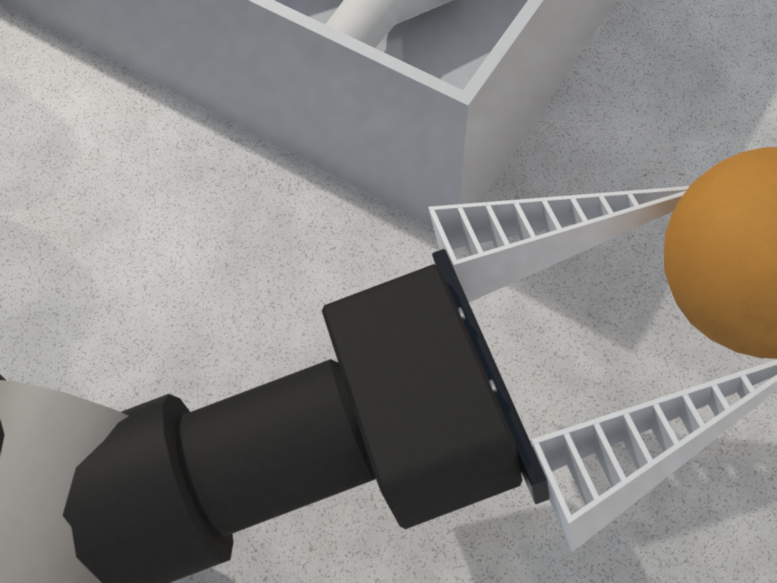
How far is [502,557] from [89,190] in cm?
30.7

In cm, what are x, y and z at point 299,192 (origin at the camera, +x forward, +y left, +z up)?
(53.9, 5.1, 5.7)

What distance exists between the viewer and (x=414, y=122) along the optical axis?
1.480 feet

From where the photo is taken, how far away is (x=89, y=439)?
0.345 metres

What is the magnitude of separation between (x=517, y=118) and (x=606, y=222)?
143 mm

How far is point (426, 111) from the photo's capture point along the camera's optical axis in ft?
1.436

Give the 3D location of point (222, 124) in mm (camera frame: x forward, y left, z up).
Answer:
(561, 99, 99)

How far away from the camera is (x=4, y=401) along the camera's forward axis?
13.60 inches

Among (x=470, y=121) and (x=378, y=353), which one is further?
(x=470, y=121)

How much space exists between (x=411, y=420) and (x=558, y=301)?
7.55 inches

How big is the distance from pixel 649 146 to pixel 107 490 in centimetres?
36.5

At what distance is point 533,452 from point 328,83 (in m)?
0.222

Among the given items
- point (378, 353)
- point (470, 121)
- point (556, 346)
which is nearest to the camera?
point (378, 353)

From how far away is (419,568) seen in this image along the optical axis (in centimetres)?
44.5

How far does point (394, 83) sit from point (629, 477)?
211mm

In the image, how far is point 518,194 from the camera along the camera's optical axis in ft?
1.757

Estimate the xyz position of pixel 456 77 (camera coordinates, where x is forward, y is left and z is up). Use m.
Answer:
(0.569, -0.041, 0.129)

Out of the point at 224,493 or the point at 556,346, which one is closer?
the point at 224,493

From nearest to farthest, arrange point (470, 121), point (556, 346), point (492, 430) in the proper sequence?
1. point (492, 430)
2. point (470, 121)
3. point (556, 346)

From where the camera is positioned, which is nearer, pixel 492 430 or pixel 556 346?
pixel 492 430

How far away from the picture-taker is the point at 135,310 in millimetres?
508

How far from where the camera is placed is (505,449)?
1.078ft

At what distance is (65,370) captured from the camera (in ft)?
1.619
